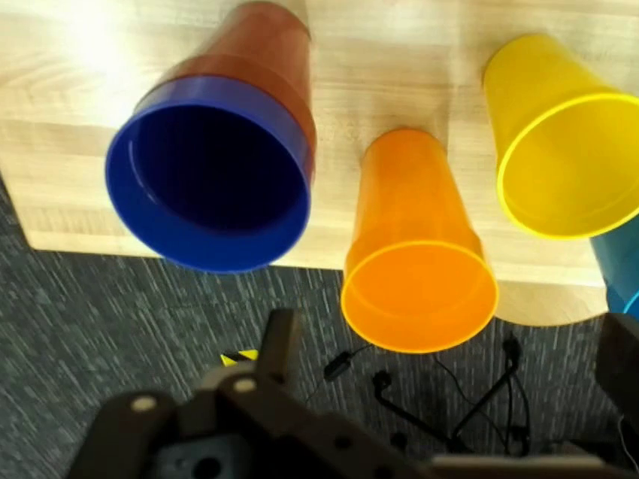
Assuming the lens faces south, is the yellow cup at (585, 165) east or west of the orange cup at (419, 289)? Answer: west
If motion from the yellow cup at (585, 165)'s position to the orange cup at (419, 289)'s position continued one more equal step, would it end up to the right or left of the orange cup at (419, 289)? Answer: left
